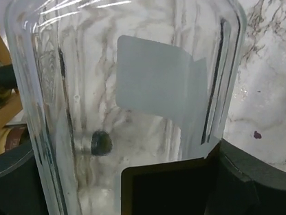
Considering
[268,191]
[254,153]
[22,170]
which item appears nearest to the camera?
[268,191]

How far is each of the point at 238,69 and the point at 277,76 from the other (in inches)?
1.79

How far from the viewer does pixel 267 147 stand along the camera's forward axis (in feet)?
0.993

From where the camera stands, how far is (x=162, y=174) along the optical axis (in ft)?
0.294

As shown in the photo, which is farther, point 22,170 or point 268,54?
point 268,54

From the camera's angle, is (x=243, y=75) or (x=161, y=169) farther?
(x=243, y=75)

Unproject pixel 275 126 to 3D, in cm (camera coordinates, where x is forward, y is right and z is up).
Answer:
(30.2, 14.9, -2.1)

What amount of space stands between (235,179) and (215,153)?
2.0 centimetres

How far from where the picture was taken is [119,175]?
88mm

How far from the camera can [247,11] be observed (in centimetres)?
33.8

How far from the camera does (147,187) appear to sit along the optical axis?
0.091 meters

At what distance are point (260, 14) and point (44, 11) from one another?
1.066 ft

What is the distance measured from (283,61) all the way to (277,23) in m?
0.048

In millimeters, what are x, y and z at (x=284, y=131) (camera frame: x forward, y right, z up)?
(297, 156, -26)

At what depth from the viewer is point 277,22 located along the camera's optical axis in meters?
0.318

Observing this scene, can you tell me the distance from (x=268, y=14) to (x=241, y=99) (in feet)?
0.365

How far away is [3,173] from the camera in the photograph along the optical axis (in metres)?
0.079

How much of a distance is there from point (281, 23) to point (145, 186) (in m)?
0.306

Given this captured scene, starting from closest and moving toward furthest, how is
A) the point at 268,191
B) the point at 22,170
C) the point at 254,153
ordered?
the point at 268,191, the point at 22,170, the point at 254,153

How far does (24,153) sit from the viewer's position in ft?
0.321

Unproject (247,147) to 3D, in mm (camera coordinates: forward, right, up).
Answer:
(313, 121, -46)

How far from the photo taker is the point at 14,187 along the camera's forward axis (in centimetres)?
8.2
